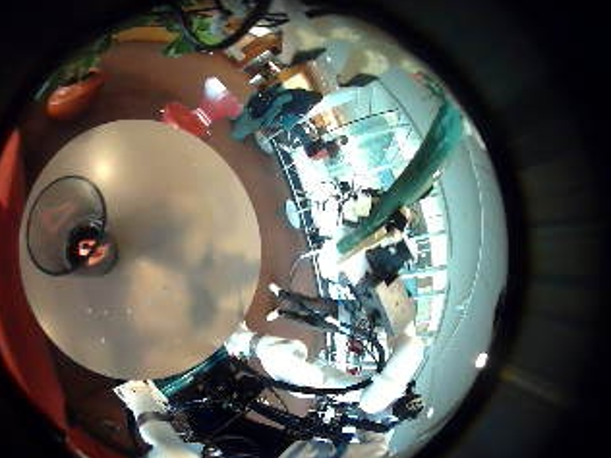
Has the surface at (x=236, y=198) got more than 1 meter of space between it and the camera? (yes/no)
No
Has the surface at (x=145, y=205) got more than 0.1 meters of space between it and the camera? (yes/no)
Yes
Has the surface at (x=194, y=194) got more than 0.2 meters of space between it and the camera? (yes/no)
Yes
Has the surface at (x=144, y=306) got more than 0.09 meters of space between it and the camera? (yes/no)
Yes
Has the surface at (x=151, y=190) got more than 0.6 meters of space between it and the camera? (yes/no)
No
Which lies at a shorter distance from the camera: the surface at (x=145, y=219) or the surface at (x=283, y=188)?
surface at (x=145, y=219)
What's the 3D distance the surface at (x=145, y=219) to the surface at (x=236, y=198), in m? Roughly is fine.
0.40
